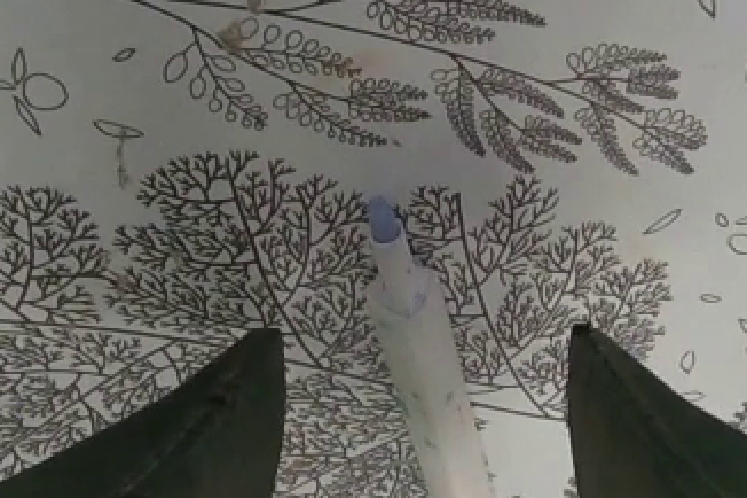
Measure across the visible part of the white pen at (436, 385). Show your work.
Real size ≈ 1.2 cm
Endpoints: (398, 396), (462, 379)
Apparent size = √((462 - 398)² + (396 - 379)²) = 66 px
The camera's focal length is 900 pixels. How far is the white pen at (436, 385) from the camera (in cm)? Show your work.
Depth = focal length × real size / apparent size = 900 × 1.2 / 66 = 16.4 cm
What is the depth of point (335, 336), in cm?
16.1
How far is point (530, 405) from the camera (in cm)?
18.6
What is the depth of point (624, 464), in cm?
9.9
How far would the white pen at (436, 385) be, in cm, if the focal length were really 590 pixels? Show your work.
Depth = focal length × real size / apparent size = 590 × 1.2 / 66 = 10.7 cm
